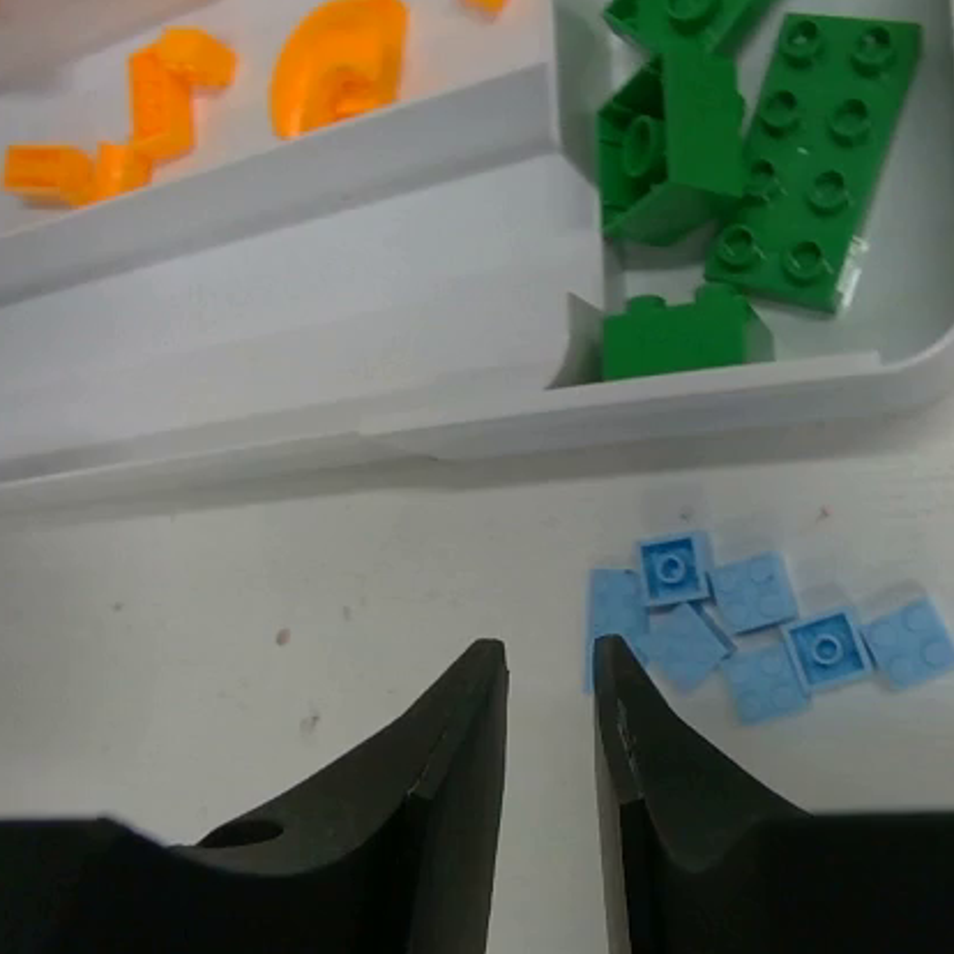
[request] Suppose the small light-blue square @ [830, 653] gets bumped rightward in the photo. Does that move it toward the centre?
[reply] No.
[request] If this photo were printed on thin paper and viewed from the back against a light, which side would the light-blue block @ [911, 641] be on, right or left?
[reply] Left.
